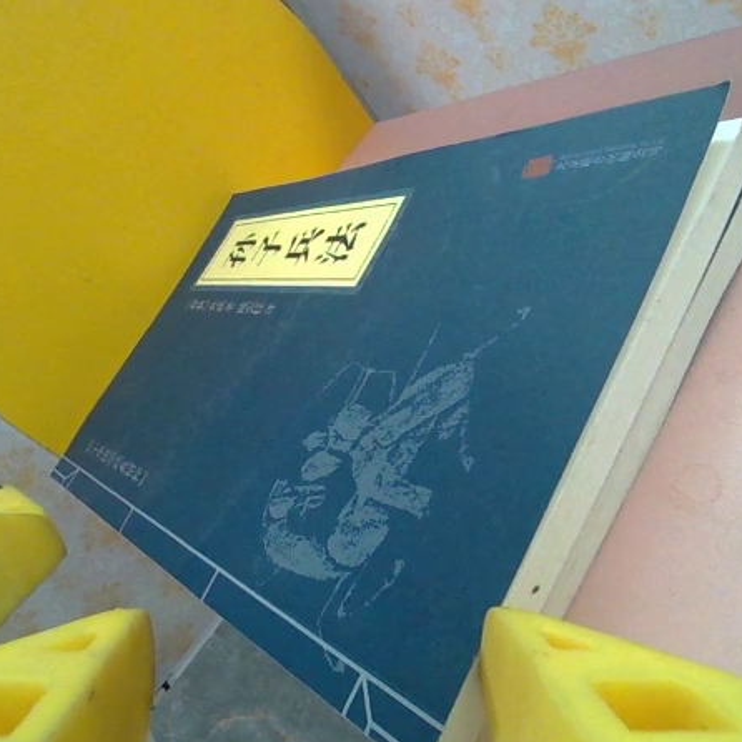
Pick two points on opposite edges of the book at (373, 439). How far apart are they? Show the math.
Real span ≈ 13.0 cm
Edges: (246, 633), (588, 115)
Span in pixels = √((588 - 246)² + (633 - 115)²) = 621 px
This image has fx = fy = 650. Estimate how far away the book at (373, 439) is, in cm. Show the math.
Distance = focal length · real span / span in pixels = 650 · 13.0 / 621 = 13.6 cm
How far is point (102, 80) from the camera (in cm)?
22.6
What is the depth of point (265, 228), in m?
0.222
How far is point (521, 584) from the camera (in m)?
0.099
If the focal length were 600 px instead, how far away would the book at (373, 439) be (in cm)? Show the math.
Distance = focal length · real span / span in pixels = 600 · 13.0 / 621 = 12.6 cm
